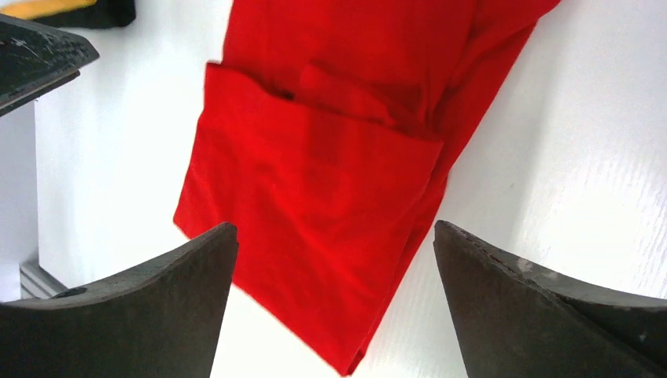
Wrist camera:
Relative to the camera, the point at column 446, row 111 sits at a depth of 21.0 centimetres.
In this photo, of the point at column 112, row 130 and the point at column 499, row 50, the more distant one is the point at column 112, row 130.
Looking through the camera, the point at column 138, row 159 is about 40.4 centimetres away.
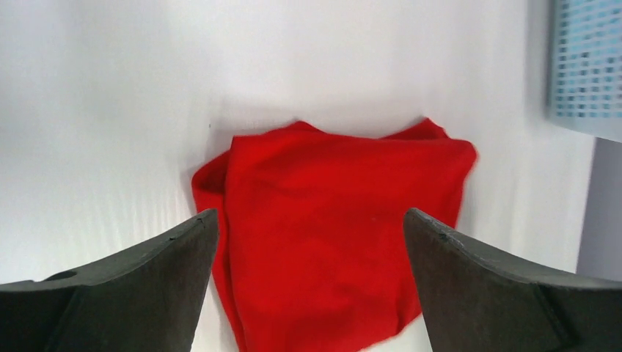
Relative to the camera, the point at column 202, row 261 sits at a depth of 12.5 centimetres.
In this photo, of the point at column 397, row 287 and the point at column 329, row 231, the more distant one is the point at column 397, row 287.
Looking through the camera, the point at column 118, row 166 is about 20.0 centimetres away.
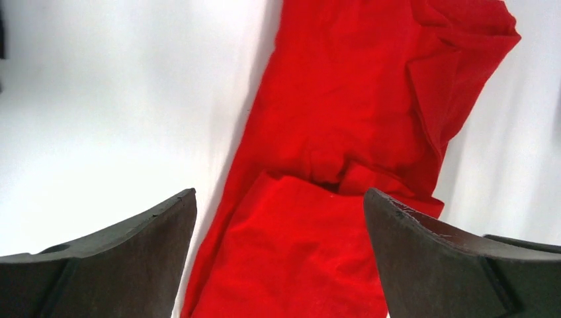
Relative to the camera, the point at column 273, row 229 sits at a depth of 25.5 centimetres.
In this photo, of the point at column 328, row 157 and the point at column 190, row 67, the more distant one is the point at column 328, row 157.
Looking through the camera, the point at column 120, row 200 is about 23.0 centimetres away.
